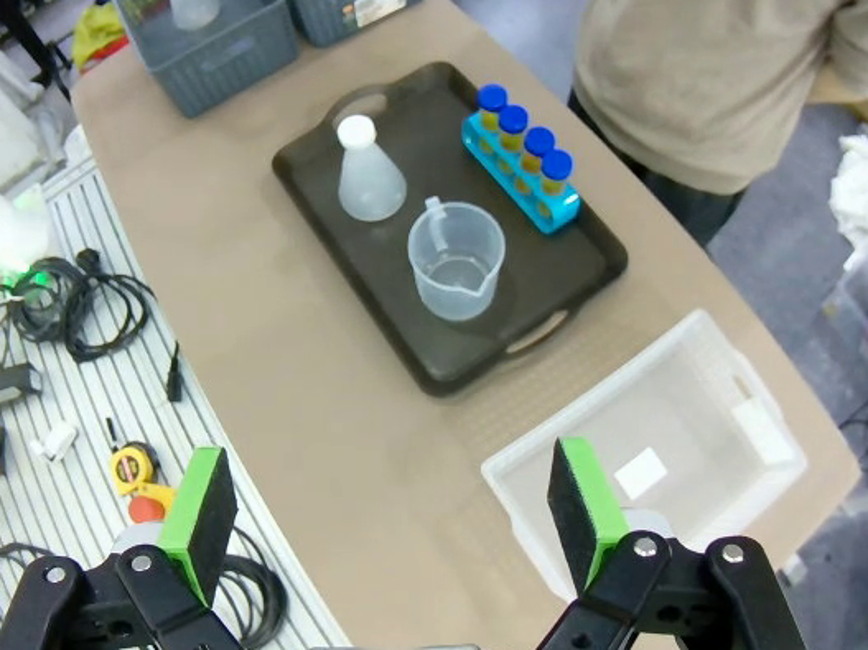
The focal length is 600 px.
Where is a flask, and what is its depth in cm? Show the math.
Location: (368, 170)
Edge pixels: (341, 168), (395, 167)
Size in pixels = sqrt((395 - 341)^2 + (168 - 167)^2) = 54 px
Real size ≈ 6.2 cm
Distance from the camera = focal length * real size / size in pixels = 600 * 6.2 / 54 = 68.9 cm
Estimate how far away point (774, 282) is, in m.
1.538
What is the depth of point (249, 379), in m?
0.682
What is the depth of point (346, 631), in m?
0.561
